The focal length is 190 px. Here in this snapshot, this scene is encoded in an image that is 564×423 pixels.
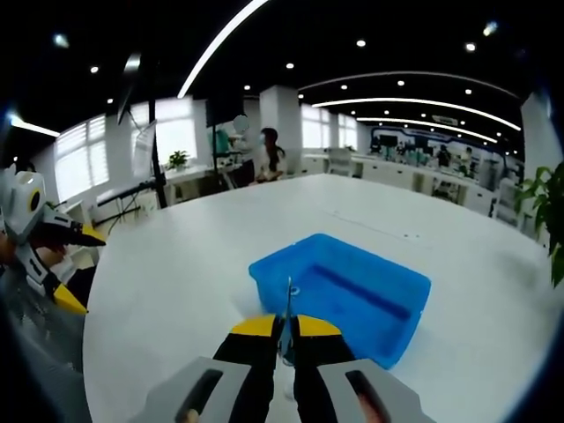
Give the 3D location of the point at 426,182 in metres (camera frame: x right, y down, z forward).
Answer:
(2.548, -0.790, 2.547)

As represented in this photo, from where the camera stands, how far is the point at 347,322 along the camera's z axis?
173 mm

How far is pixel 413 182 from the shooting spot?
6.584ft

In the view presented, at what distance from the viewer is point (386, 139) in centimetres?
441.2

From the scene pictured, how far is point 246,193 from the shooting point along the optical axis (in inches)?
27.95

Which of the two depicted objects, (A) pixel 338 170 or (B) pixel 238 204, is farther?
(A) pixel 338 170

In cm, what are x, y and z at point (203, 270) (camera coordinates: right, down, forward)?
(-12.8, 6.8, 27.0)

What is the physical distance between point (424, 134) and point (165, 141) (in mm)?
6701

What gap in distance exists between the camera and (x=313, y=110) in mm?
4859

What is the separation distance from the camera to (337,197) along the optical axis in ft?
2.022

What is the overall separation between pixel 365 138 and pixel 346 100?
160.4cm

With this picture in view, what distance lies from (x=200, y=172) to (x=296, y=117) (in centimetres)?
318.9

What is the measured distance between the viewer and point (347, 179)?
0.956 meters

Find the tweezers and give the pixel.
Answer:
[288,307]

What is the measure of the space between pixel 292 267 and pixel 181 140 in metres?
4.476

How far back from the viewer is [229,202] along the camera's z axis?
61.0cm

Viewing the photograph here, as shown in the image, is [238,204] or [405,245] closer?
[405,245]

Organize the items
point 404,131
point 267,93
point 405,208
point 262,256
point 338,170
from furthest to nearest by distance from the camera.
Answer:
point 404,131 > point 267,93 > point 338,170 > point 405,208 > point 262,256

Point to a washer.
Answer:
(293, 289)
